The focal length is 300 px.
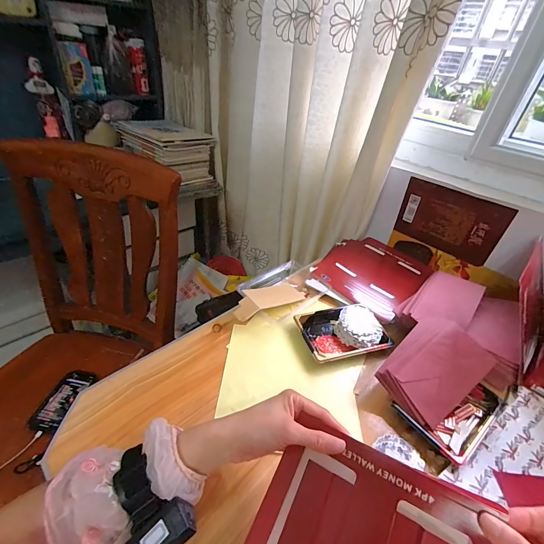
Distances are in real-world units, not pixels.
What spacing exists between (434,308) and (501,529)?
14.91 inches

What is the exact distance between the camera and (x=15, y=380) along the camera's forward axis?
31.54 inches

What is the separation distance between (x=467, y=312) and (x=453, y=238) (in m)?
0.255

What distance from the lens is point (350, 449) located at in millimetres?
312

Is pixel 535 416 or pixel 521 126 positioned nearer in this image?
pixel 535 416

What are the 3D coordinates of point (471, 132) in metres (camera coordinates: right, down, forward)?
(0.476, -0.332, 0.716)

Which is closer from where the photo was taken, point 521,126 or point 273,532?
point 273,532

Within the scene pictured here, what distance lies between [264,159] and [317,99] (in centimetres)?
26.8

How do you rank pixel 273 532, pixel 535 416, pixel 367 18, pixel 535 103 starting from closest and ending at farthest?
1. pixel 273 532
2. pixel 535 416
3. pixel 367 18
4. pixel 535 103

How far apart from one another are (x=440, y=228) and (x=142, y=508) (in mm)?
798

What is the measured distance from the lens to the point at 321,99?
2.546ft

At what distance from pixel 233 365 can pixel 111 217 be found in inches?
20.86

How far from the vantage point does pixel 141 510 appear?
295 millimetres

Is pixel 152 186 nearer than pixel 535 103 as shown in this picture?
Yes

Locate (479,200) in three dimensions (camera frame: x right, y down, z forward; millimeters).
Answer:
(465, -160, 671)

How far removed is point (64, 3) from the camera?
0.895 m

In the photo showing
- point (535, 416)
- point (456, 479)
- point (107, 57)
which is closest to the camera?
point (456, 479)

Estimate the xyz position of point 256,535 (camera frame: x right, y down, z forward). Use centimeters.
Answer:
(-1.5, 26.1, 29.7)

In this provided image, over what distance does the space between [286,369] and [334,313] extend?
0.169m

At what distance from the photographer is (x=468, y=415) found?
1.533ft

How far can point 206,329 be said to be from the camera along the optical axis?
0.567 metres

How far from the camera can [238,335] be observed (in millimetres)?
563

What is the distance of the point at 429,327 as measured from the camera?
0.533m
